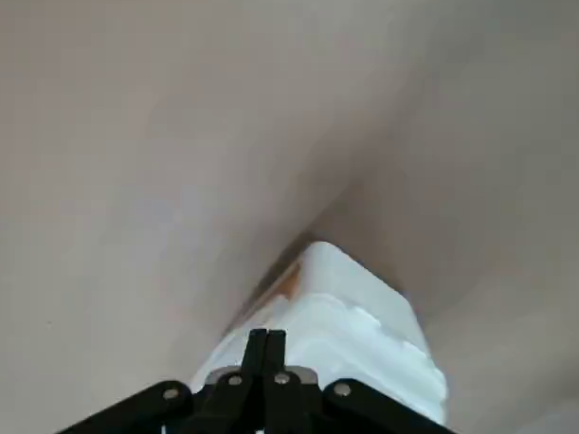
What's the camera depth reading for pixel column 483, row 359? 40.9 centimeters
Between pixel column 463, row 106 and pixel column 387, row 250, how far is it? 14.9 centimeters
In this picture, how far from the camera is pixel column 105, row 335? 45.8 centimeters
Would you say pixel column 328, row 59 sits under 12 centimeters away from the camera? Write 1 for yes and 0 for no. 0
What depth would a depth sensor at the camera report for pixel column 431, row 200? 34.2 centimeters
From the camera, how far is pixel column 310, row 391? 11.0 centimeters
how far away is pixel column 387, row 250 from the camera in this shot 36.8 centimeters
